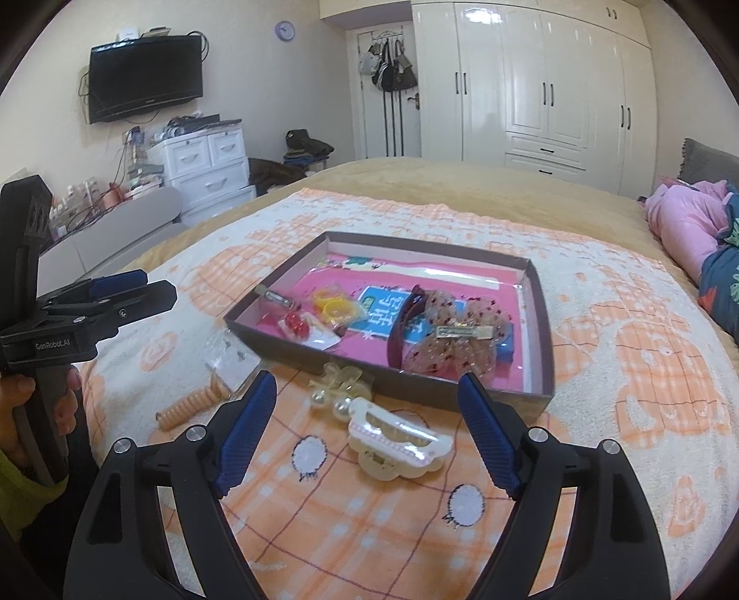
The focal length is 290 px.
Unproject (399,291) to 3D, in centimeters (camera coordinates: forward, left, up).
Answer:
(34.5, -4.0, 1.5)

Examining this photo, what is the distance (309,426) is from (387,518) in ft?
0.304

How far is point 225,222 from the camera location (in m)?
0.652

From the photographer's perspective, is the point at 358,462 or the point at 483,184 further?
the point at 483,184

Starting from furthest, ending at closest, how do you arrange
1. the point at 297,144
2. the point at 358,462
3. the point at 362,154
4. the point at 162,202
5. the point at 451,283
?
the point at 362,154
the point at 297,144
the point at 162,202
the point at 451,283
the point at 358,462

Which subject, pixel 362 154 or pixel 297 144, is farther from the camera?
pixel 362 154

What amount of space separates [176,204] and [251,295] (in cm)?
122.2

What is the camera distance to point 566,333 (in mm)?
257

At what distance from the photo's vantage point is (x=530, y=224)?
0.549 m

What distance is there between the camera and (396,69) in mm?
2309

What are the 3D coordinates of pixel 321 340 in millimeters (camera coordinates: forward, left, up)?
(269, 43, -36)

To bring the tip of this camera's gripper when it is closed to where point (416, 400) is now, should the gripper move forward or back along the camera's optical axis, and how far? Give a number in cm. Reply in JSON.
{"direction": "forward", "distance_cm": 8.4}

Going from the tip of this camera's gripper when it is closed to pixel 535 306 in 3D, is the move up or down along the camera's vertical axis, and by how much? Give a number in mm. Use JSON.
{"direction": "up", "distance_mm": 33}

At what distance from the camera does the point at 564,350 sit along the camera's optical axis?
241mm

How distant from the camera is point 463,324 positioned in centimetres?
22.5

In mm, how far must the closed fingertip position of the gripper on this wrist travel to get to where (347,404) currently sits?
75

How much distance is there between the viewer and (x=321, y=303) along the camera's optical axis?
30.9 centimetres

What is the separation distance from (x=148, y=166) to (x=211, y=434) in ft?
5.127

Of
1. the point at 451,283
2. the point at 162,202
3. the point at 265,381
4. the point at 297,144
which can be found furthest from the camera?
the point at 297,144

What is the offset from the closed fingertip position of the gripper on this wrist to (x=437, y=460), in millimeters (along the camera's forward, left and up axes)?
(40, -47, -71)

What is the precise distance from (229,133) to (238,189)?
362 mm

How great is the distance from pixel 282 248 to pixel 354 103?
3.307 m

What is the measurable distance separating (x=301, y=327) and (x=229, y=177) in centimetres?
155.8

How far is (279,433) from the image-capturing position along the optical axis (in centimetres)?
19.3

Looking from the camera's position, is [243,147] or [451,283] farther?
[243,147]

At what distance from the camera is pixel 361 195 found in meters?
0.745

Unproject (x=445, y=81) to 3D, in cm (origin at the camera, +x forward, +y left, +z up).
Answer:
(190.7, -71.7, 200.8)
